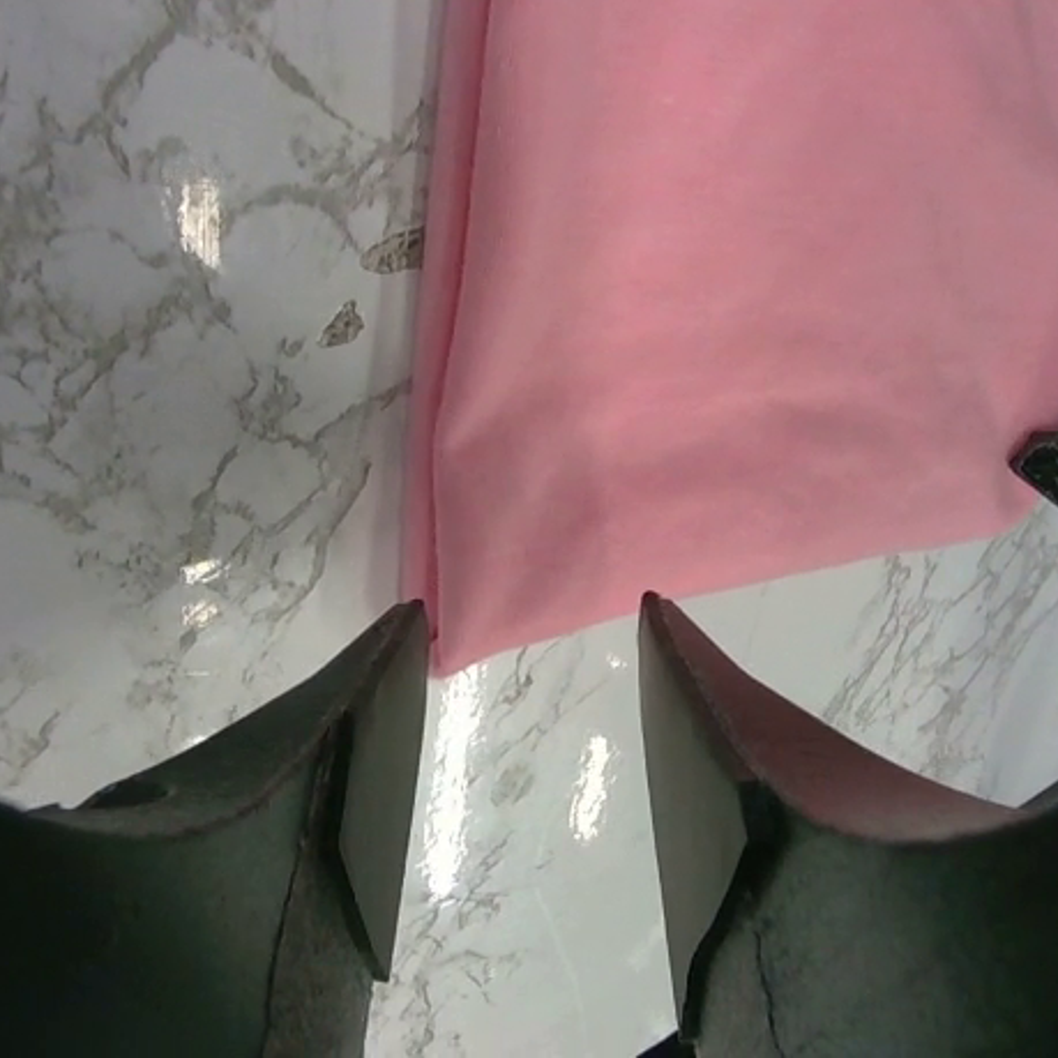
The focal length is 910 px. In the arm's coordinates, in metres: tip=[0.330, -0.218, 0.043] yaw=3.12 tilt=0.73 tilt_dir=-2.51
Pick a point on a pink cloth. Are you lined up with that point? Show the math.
Pink cloth: pixel (764, 257)
Going straight down, the gripper lands at: (465, 570)
Error right in the image ≈ 0.070 m
Error up in the image ≈ 0.048 m
Image right, in the arm's axes = (cos(yaw), sin(yaw)) = (cos(3.12), sin(3.12)) = (-1.000, 0.022)
Image up, in the arm's axes = (-sin(yaw), cos(yaw)) = (-0.022, -1.000)
Move = error right * image right + error up * image up = 0.070 * (-1.000, 0.022) + 0.048 * (-0.022, -1.000) = (-0.071, -0.046) m
Target = tip + move = (0.330, -0.218) + (-0.071, -0.046) = (0.259, -0.264) m
Distance to move = sqrt((-0.071)^2 + (-0.046)^2) = 0.085 m
Lined up (within 0.02 m)? 0.085 >= 0.02, so no
